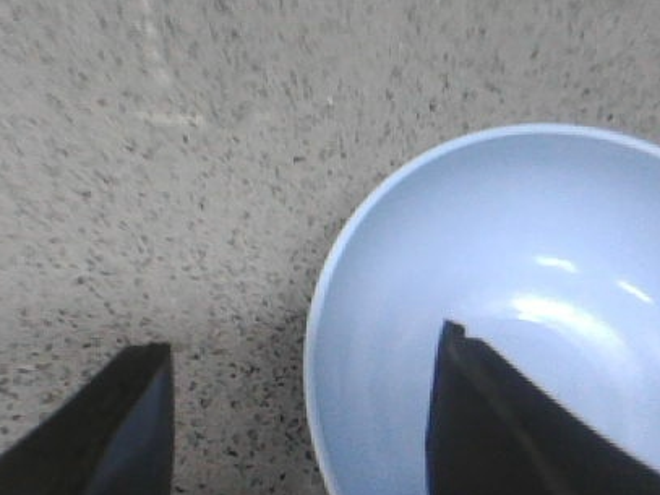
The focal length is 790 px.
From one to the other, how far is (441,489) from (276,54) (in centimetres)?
20.1

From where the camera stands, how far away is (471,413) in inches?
4.12

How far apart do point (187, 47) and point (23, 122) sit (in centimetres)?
6.3

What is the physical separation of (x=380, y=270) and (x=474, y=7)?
0.428ft

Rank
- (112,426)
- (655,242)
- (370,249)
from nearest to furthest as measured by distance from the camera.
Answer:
(112,426), (370,249), (655,242)

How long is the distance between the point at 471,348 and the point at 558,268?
0.485ft

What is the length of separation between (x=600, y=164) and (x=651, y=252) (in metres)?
0.03

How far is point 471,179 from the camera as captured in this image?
0.22 metres

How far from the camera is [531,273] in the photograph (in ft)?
0.83

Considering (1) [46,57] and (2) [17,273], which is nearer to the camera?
(2) [17,273]

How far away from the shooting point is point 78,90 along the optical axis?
272 mm

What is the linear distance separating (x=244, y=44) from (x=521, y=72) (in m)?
0.10

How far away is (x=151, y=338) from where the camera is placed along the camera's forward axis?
0.792 feet

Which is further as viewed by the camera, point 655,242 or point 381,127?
point 381,127

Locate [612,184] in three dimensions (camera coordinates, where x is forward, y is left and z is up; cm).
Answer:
(22.8, -7.9, 1.8)

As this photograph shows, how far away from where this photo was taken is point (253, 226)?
258 mm

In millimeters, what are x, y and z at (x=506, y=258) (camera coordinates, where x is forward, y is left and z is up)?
(250, -55, -3)

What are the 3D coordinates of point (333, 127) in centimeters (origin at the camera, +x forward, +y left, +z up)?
(27.5, -0.1, 4.2)

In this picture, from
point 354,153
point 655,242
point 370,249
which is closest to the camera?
point 370,249

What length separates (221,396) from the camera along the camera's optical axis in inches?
9.34

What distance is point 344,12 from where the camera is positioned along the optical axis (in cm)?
29.3

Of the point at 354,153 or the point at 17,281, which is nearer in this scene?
the point at 17,281

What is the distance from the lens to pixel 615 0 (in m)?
0.31
